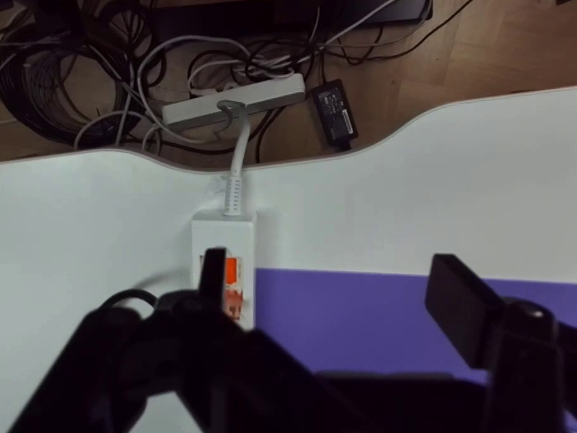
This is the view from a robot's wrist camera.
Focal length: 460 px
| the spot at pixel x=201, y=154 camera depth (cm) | 105.6 |
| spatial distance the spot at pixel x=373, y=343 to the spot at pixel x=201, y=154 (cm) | 75.3 |
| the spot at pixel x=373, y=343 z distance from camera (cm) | 40.1 |
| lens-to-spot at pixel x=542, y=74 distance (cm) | 106.7 |
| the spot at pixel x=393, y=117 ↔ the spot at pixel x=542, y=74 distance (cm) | 32.7 |
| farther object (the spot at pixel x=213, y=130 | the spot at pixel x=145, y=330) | spot at pixel x=213, y=130 |
